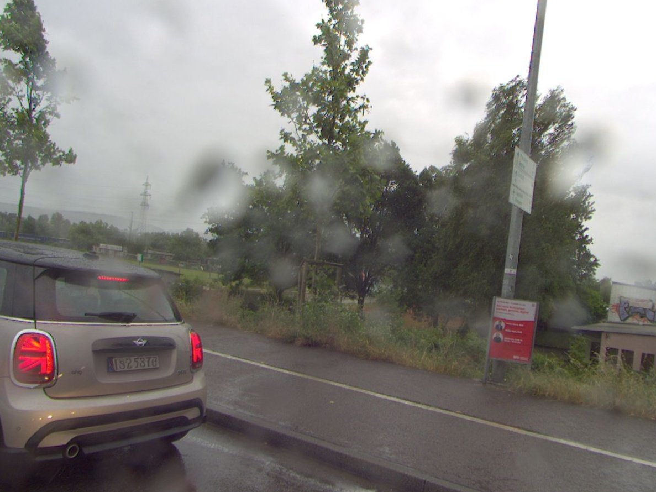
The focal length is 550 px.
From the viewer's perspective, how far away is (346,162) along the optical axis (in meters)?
10.5

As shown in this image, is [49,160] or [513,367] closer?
[513,367]

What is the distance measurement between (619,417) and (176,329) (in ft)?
19.1

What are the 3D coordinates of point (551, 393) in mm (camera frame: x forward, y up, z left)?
(7350, -1961, -3102)

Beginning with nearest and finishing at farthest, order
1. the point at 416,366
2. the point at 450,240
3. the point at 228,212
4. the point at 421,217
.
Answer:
the point at 416,366 → the point at 450,240 → the point at 421,217 → the point at 228,212

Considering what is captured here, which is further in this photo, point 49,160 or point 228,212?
point 228,212

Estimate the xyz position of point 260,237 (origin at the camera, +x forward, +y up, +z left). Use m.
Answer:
(42.22, 0.58, 5.17)

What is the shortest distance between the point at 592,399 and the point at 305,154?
6.63 meters

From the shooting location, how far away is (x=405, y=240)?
38.8 m

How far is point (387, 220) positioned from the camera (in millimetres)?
39391

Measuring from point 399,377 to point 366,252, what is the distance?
1288 inches

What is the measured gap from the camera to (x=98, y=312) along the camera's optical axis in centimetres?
366

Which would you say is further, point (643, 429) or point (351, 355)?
point (351, 355)

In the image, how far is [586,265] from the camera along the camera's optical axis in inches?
1979

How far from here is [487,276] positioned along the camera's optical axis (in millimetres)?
32512

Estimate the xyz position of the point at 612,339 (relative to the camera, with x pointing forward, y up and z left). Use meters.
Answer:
(34.21, -5.76, -18.32)

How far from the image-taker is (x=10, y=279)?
337 centimetres

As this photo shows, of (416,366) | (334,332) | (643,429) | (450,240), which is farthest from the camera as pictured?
(450,240)

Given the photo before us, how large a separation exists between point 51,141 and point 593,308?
49.2 m

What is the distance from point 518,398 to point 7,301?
6105mm

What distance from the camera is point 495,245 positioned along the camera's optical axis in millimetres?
32840

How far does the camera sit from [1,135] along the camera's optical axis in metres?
17.4

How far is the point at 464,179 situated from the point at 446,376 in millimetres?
27314
